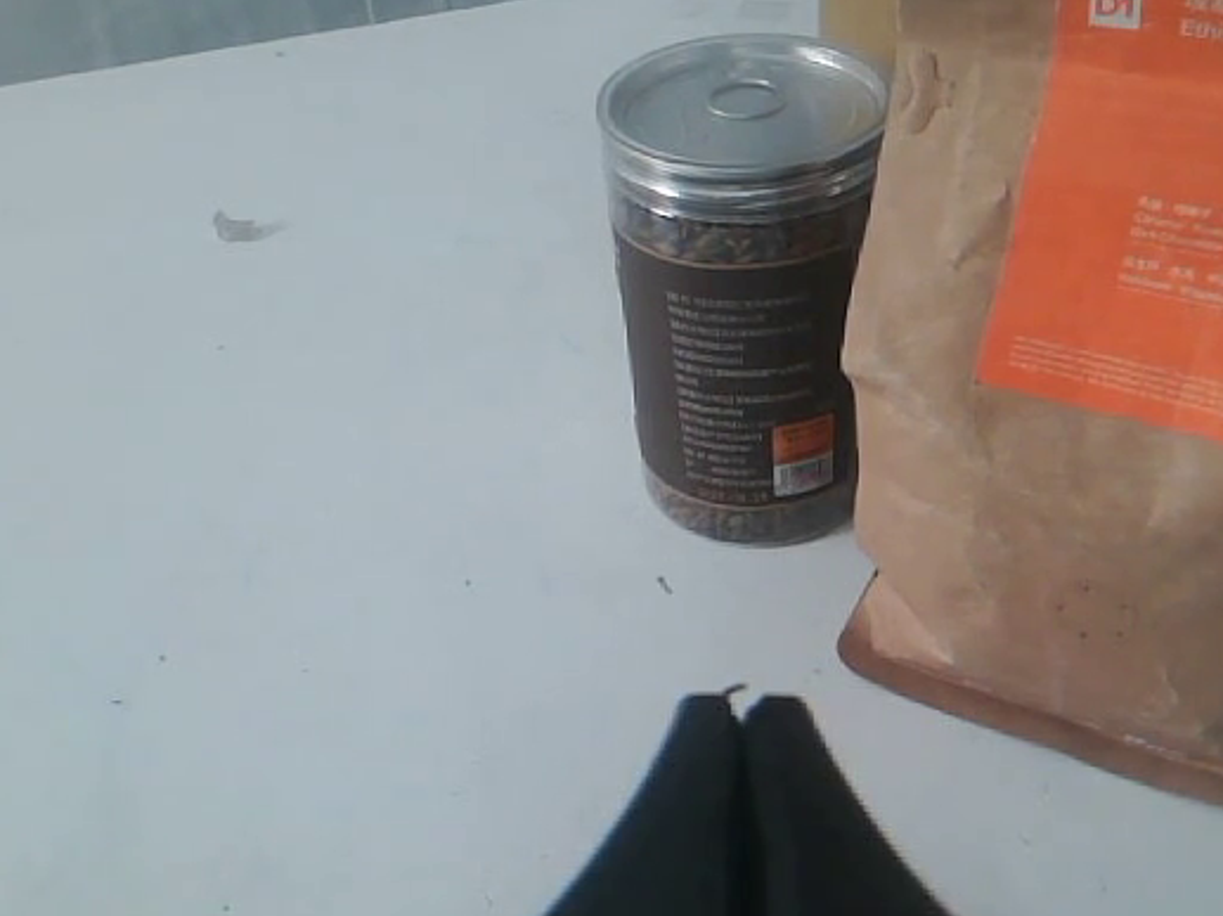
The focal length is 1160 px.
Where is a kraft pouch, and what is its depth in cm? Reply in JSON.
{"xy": [1155, 358], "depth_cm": 21.6}
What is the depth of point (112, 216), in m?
0.511
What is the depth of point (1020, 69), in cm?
21.4
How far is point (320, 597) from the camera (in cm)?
32.4
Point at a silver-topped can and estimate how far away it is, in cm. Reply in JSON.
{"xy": [743, 285], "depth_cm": 27.1}
